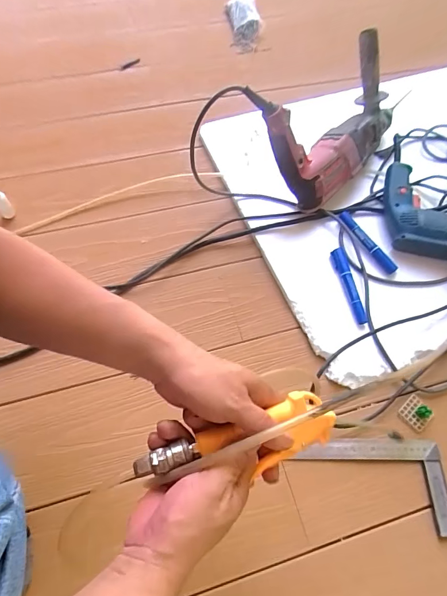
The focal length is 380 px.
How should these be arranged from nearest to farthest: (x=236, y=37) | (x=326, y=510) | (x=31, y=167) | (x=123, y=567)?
(x=123, y=567), (x=326, y=510), (x=31, y=167), (x=236, y=37)

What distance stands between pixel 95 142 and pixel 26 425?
0.602 meters

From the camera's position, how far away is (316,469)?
1.825 feet

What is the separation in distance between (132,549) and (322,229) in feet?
2.006

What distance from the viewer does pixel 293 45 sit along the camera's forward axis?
1.116 meters

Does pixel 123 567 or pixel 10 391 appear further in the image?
pixel 10 391

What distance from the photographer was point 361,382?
2.018 ft

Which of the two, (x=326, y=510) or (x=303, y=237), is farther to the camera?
(x=303, y=237)

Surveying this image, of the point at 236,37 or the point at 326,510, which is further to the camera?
the point at 236,37

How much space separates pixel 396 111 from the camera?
893 millimetres

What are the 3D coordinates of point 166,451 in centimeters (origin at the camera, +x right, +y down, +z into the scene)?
(-5.0, 13.6, 33.4)

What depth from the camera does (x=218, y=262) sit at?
717mm

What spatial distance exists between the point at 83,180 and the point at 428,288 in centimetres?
72.0

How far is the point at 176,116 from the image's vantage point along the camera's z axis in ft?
3.075

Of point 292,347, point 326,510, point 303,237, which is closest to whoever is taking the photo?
point 326,510

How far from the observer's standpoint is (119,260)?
701mm

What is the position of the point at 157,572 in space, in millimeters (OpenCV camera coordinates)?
(-48, 197, 272)

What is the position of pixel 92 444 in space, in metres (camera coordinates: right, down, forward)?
(-0.192, 0.216, 0.557)

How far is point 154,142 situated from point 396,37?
88.5 centimetres

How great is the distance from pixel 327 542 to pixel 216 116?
2.789 ft

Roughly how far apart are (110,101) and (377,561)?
104.8 centimetres

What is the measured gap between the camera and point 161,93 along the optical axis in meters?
0.935

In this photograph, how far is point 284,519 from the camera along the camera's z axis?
0.527m
